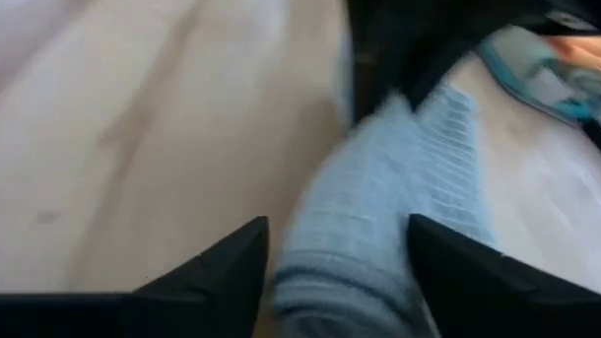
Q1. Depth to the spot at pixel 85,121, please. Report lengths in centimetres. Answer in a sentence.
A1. The estimated depth of the spot at pixel 85,121 from the camera is 10.7 cm.

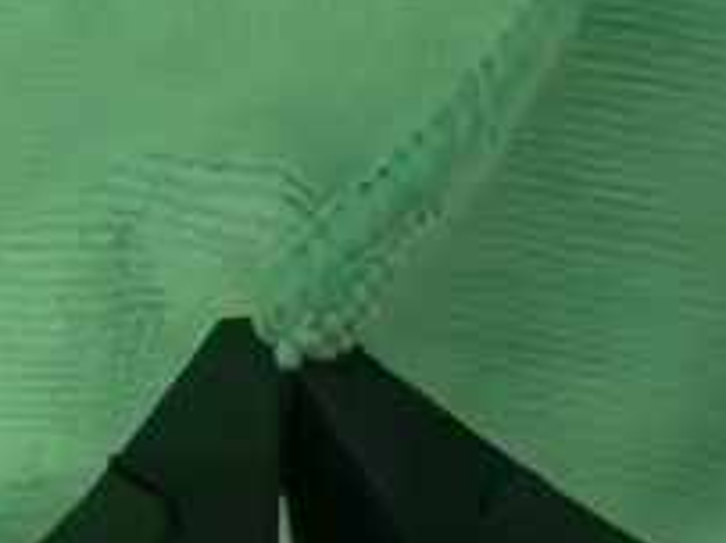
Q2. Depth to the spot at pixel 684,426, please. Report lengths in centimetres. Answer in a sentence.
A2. The estimated depth of the spot at pixel 684,426 from the camera is 14.9 cm.

